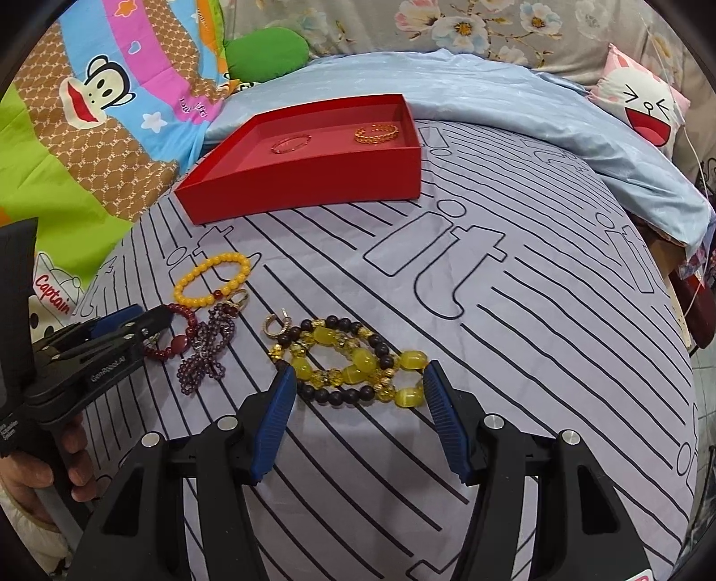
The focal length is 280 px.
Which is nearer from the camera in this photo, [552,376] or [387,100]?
[552,376]

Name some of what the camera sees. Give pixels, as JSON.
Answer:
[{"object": "yellow-and-brown bracelet", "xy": [354, 367]}]

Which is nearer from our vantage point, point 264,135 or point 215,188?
point 215,188

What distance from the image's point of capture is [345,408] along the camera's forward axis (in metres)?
0.137

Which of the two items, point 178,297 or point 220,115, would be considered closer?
point 178,297

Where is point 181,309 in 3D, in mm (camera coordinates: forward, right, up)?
(188, -141, -6)

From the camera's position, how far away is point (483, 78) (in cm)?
49.9

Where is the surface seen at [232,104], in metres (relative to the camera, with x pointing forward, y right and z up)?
(0.504, -0.312, 0.486)

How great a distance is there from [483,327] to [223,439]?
0.473 feet

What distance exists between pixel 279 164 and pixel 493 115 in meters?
0.337

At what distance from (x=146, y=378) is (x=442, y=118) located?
482 millimetres

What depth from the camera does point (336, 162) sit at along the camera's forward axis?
202mm

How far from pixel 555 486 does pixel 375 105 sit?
45.9 cm

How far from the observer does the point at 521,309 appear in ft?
0.509

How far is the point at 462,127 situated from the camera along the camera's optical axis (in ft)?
1.094

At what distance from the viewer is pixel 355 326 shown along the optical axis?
0.519 ft

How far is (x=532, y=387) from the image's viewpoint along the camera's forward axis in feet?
0.414

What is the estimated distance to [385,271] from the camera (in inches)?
7.36
